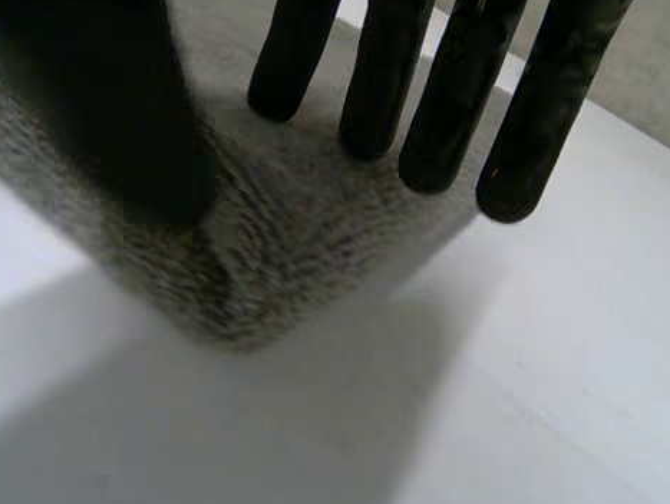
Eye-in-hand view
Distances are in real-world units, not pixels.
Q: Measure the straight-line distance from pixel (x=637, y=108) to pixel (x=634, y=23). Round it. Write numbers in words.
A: nine centimetres
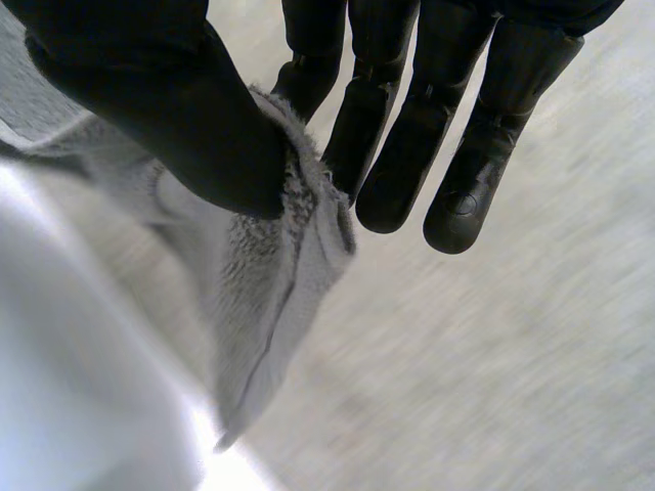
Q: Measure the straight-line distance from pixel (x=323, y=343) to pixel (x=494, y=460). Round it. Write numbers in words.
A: twenty-six centimetres
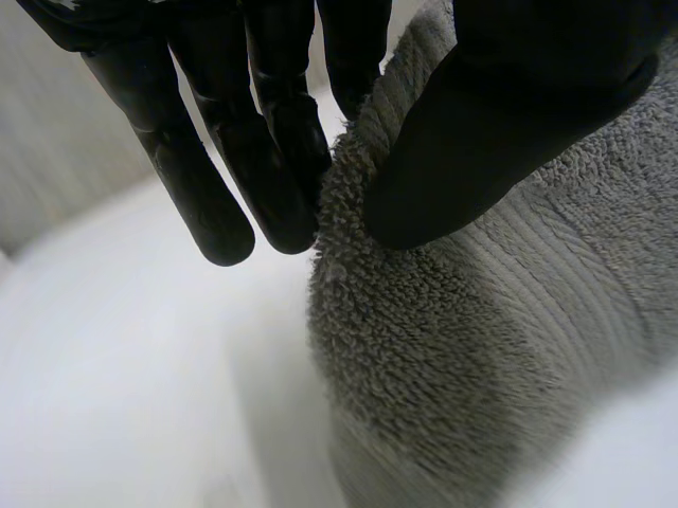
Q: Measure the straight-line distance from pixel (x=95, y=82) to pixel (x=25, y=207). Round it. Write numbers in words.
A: twenty-two centimetres
